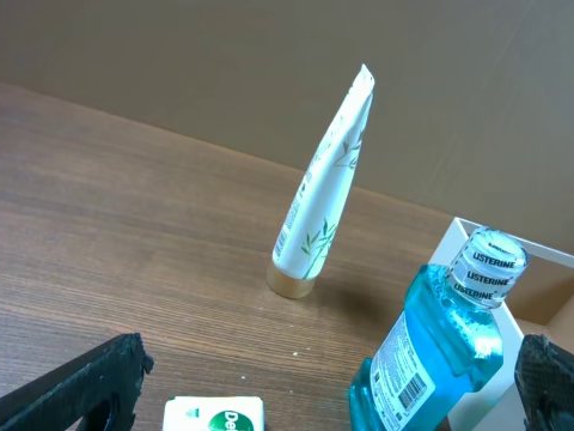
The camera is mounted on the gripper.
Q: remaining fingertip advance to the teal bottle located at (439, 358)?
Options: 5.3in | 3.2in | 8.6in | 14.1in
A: 3.2in
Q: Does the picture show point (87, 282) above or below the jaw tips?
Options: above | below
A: above
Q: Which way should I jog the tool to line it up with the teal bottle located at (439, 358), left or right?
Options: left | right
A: right
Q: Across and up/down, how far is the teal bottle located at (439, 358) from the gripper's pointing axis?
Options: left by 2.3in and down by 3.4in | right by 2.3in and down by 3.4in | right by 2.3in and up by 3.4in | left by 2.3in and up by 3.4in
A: right by 2.3in and down by 3.4in
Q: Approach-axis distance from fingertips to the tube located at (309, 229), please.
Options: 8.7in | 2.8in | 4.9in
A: 8.7in
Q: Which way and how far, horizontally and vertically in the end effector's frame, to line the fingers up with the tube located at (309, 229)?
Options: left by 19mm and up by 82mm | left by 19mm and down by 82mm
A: left by 19mm and down by 82mm
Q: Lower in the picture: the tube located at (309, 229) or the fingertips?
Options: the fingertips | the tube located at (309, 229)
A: the fingertips
